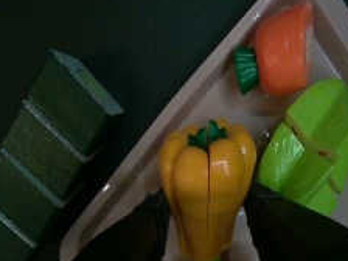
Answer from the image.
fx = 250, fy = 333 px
Q1. How wide should I open the fingers to get around the carrot at pixel column 282, row 50?
A. 1 centimeter B. 6 centimeters C. 3 centimeters
A1. C.

Q2. What distance separates the pale tray at pixel column 328, row 6 from the camera?
A. 8 centimeters B. 14 centimeters
A2. B.

Q3. Give the depth of the carrot at pixel column 282, row 50 relative to the camera.
A. 12 centimeters B. 6 centimeters
A3. A.

Q4. How far apart, point to point, are the pale tray at pixel column 328, row 6 and the carrot at pixel column 282, row 50?
A. 5 centimeters B. 2 centimeters
A4. A.

